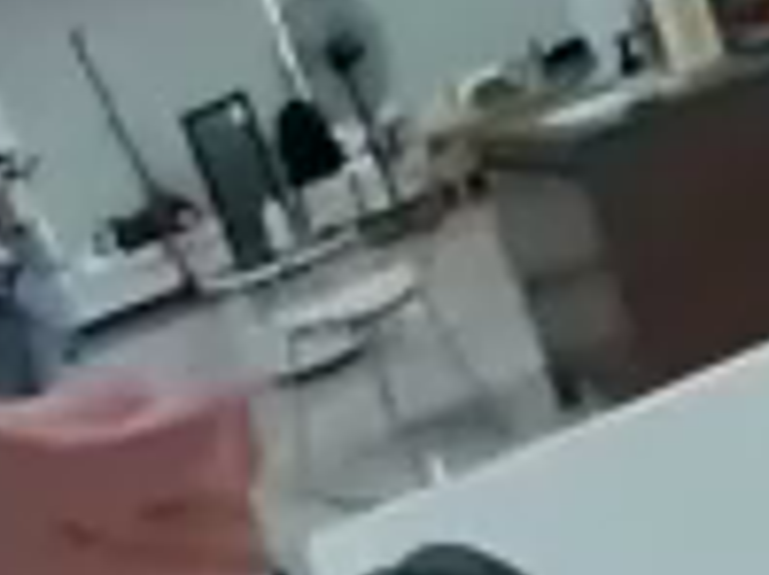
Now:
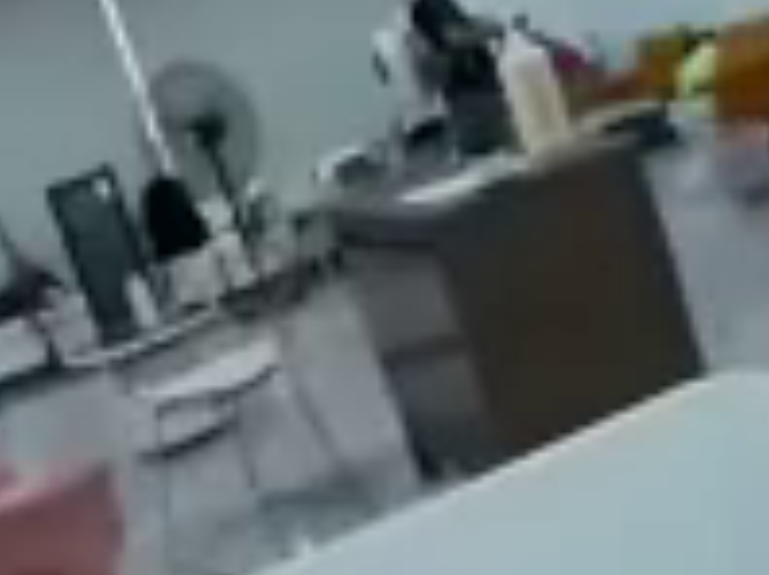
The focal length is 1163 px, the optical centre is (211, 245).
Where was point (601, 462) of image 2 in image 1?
[743, 394]
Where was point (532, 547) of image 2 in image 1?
[670, 482]
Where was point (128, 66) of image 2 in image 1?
out of view
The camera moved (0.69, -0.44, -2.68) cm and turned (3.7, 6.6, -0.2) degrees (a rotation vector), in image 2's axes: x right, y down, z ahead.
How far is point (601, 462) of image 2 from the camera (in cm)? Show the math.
Match in image 1: (743, 394)
Lens distortion: too large to triangulate
Depth ≈ 126.7 cm
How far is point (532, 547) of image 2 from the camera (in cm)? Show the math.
Match in image 1: (670, 482)
Lens distortion: too large to triangulate
Depth ≈ 124.2 cm
